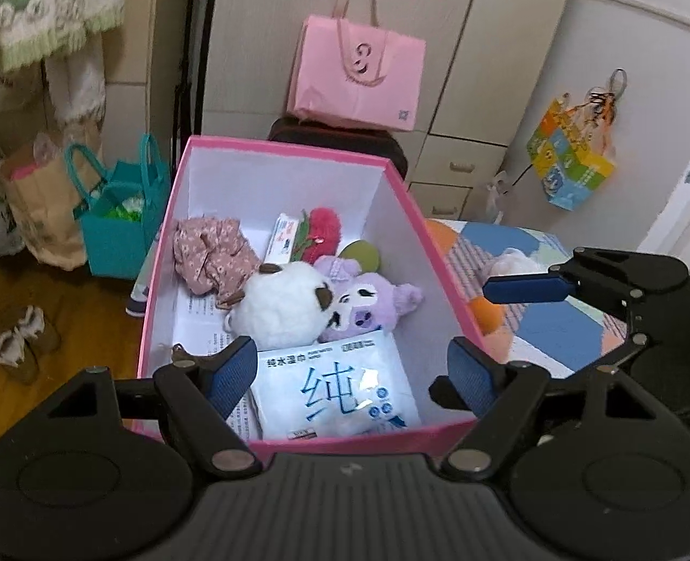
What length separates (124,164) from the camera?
3.271 ft

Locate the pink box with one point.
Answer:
(417,269)

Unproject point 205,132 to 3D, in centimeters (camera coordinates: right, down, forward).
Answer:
(-39.4, -40.8, 103.1)

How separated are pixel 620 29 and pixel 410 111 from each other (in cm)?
69.8

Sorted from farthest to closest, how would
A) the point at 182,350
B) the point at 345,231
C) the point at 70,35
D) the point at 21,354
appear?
1. the point at 21,354
2. the point at 70,35
3. the point at 345,231
4. the point at 182,350

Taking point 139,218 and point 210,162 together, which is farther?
point 139,218

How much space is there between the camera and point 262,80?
96.6 centimetres

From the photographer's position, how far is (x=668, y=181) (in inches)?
27.87

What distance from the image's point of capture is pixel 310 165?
389 mm

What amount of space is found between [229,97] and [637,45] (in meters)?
1.14

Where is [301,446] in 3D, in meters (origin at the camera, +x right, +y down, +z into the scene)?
(-0.020, 0.077, 0.177)

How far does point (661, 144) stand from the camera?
71.3 cm

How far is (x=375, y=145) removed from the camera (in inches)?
39.17

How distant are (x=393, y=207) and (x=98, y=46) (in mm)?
1012

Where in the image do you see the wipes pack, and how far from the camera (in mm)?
(336, 389), 290 mm

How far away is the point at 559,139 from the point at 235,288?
101.0cm

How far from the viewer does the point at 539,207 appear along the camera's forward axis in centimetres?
119.6

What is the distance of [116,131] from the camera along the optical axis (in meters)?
1.05

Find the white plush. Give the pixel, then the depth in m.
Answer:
[285,305], 0.287 m

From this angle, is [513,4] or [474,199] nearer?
[513,4]
